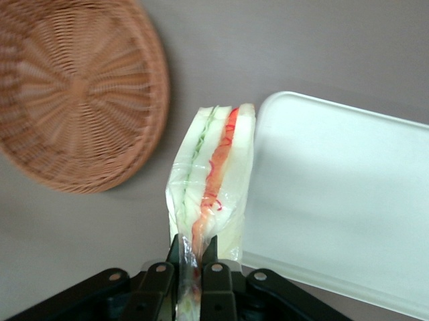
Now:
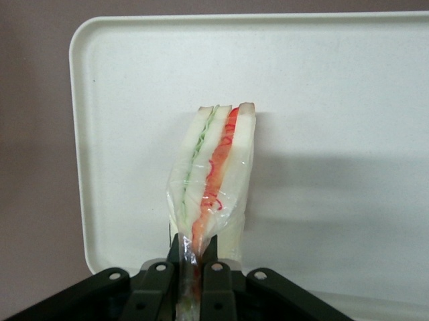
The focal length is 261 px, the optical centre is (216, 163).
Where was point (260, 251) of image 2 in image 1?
[347, 257]
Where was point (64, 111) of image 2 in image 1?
hidden
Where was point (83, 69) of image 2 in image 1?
[263, 117]
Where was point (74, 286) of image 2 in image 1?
on the gripper
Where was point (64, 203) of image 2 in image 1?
hidden
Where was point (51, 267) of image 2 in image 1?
hidden
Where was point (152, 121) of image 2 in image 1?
[301, 161]
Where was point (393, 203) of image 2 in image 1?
out of view
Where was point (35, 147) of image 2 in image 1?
hidden
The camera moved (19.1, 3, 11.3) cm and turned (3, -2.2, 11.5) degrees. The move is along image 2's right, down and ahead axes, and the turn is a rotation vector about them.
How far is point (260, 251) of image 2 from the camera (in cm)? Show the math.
Same point in image 1: (347, 257)
Lens distortion: small
With the camera's turn undone = (347, 257) rotated by (-3, 2.2, -11.5) degrees = (381, 244)
Parallax in x = 381 - 260 = 121 px
Pixels from centre = 381 - 216 = 165 px
Depth = (focal length * move right - pixels from centre * move ahead) / parallax = (261 * 19.1 - 165 * 11.3) / 121 = (4985.1 - 1864.5) / 121 = 3120.6 / 121 = 25.8 cm
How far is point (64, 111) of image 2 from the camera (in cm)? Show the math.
Same point in image 1: hidden, so can't triangulate
Estimated depth: about 25.8 cm
